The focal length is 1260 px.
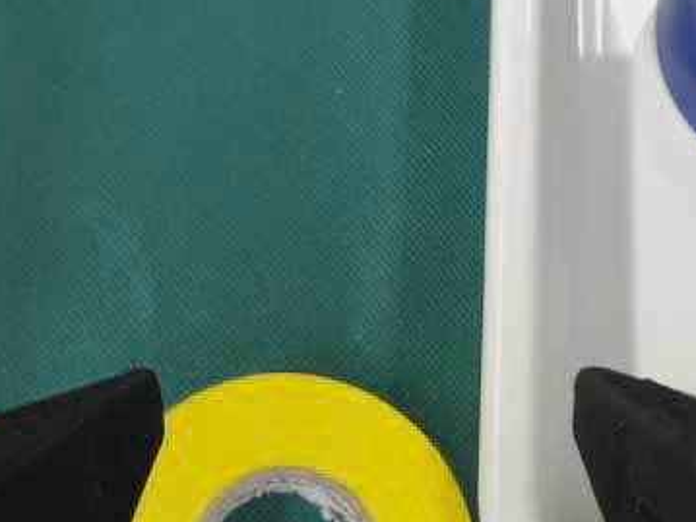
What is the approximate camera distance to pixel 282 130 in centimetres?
28.5

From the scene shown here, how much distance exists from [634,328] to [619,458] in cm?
14.2

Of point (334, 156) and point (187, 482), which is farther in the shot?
point (334, 156)

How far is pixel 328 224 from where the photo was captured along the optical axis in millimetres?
278

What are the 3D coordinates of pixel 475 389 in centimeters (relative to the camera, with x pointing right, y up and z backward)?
(2.7, -2.7, -26.8)

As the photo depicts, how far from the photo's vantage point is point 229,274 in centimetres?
27.2

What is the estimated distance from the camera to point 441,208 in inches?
11.09

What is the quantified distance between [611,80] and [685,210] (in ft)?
0.115

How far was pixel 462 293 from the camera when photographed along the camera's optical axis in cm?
27.5

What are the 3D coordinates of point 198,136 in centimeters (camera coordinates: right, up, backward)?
(-3.3, 2.7, -28.2)

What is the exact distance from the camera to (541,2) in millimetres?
253

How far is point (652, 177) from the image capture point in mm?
287

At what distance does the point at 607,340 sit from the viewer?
273mm

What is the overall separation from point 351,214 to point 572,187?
50mm

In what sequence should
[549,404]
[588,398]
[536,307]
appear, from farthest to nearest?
1. [549,404]
2. [536,307]
3. [588,398]

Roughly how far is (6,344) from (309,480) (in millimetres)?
71

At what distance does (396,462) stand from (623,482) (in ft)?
0.363

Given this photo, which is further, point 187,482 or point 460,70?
point 460,70

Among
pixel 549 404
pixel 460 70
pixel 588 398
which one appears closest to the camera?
pixel 588 398

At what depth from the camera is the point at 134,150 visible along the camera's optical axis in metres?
0.280

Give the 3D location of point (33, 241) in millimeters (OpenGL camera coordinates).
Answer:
(-67, 4, -271)

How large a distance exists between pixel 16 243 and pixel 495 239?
0.340 ft

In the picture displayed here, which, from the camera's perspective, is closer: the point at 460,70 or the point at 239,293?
the point at 239,293
